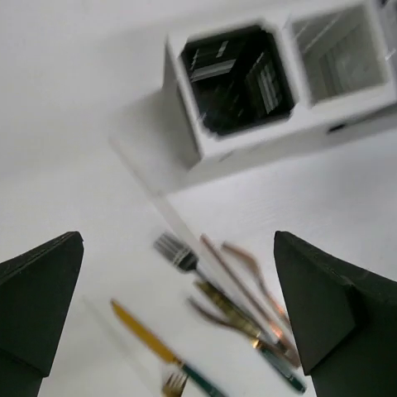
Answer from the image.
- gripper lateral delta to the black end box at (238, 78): 64 mm to the right
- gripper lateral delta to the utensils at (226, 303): 52 mm to the right
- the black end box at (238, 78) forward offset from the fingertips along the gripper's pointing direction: 257 mm
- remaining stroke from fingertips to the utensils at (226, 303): 72 mm
